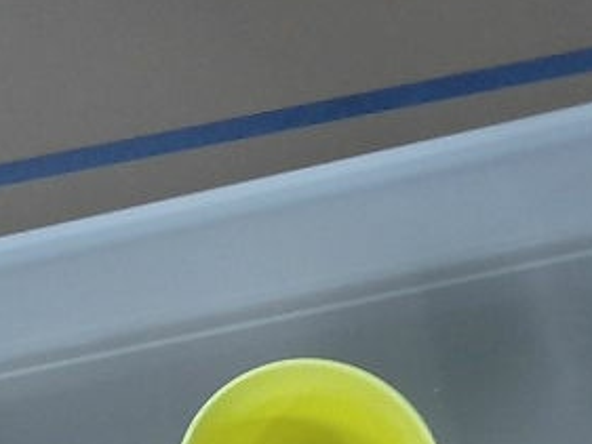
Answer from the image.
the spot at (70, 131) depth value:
409 mm.
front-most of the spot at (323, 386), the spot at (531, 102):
The spot at (323, 386).
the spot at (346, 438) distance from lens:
353 mm.
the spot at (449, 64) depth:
405 mm.
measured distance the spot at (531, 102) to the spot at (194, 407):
177 mm.
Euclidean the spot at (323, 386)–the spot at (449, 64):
160 mm.
